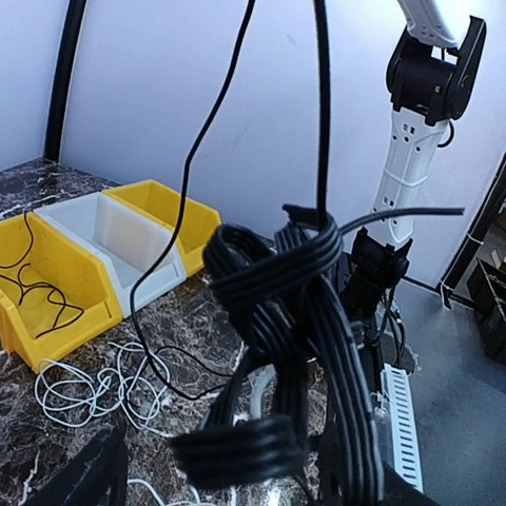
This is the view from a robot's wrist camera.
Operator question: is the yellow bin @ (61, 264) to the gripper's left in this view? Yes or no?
yes
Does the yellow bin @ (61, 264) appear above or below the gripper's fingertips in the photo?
above
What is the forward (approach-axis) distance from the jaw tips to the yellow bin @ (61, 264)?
about 11.6 inches
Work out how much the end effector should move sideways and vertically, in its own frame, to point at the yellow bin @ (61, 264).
left by 7.2 inches / down by 3.3 inches
